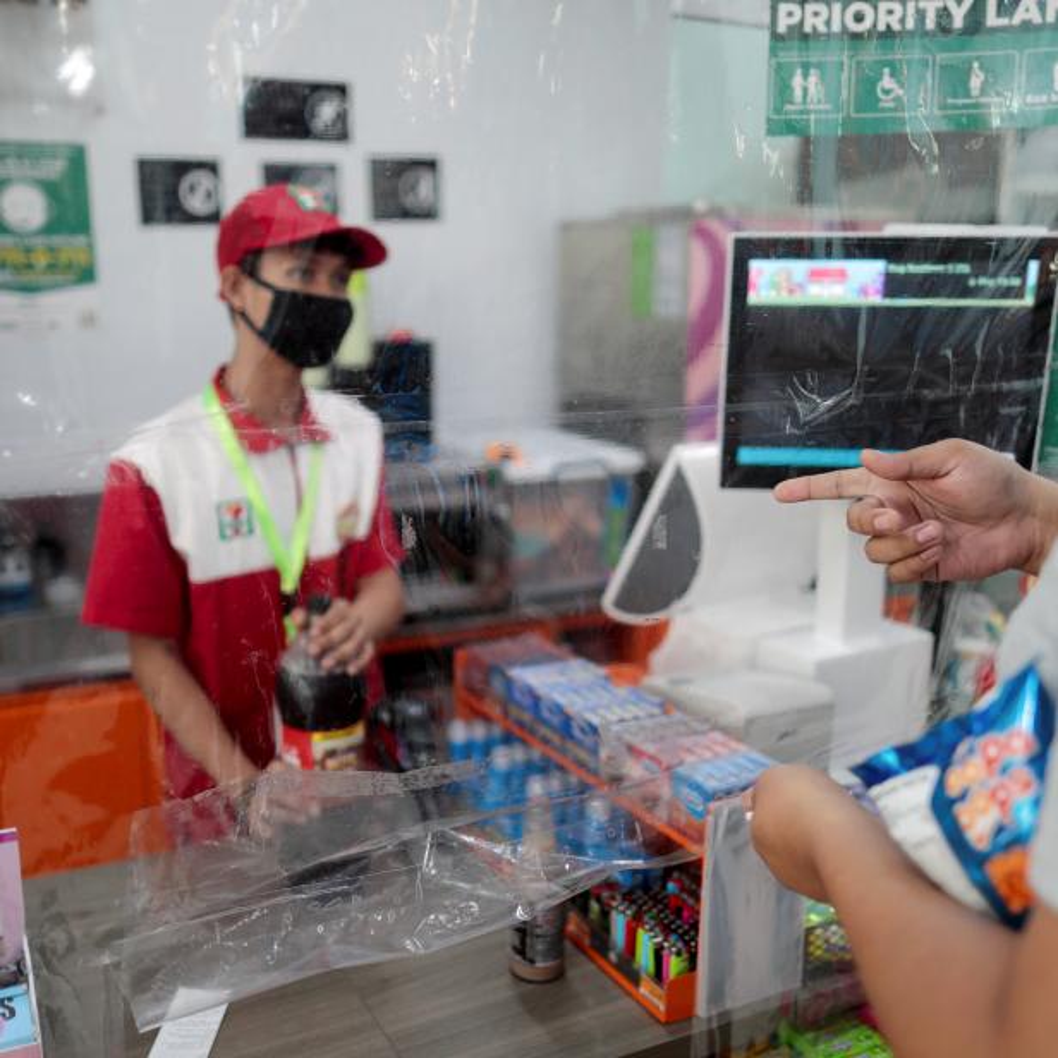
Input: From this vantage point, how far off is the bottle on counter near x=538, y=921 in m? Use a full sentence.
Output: Relative to the camera, the bottle on counter near x=538, y=921 sits at a depth of 2.07 meters.
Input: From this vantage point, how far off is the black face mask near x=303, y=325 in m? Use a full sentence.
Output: Relative to the camera, the black face mask near x=303, y=325 sits at a depth of 2.27 meters.
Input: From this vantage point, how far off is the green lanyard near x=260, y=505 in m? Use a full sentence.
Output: Relative to the camera, the green lanyard near x=260, y=505 sits at a depth of 2.27 meters.
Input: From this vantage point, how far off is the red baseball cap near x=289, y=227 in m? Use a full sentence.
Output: Relative to the camera, the red baseball cap near x=289, y=227 sits at a depth of 2.29 meters.
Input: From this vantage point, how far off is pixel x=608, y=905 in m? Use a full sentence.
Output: Relative to the camera, pixel x=608, y=905 sits at a depth of 2.12 meters.
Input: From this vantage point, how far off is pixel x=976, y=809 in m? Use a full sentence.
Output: Relative to the camera, pixel x=976, y=809 sits at a depth of 1.49 meters.
